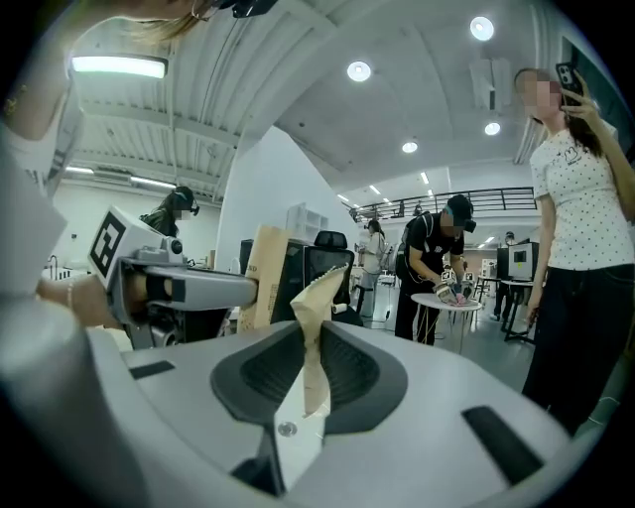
point (393, 155) distance to camera: 5.2m
point (294, 277) / point (439, 333) distance: 2.0m
farther item, point (408, 270) vs point (373, 144): point (373, 144)
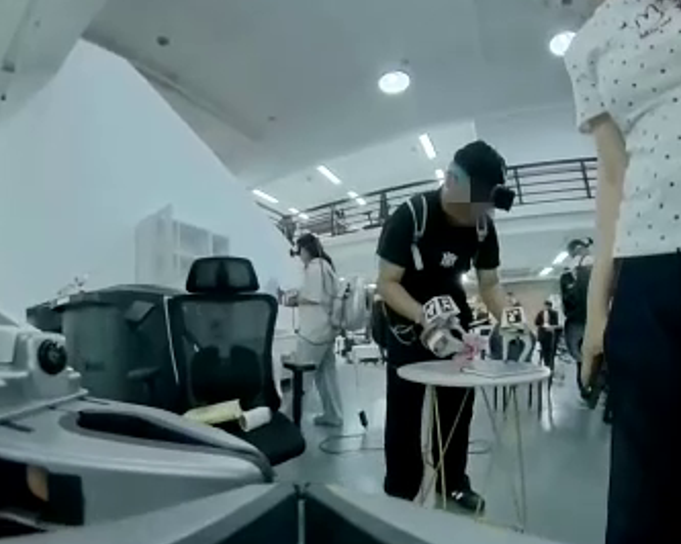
point (146, 160) distance to camera: 2.8m
point (146, 160) / point (170, 76) distance: 3.7m
farther item, point (80, 522) vs point (442, 111): point (442, 111)
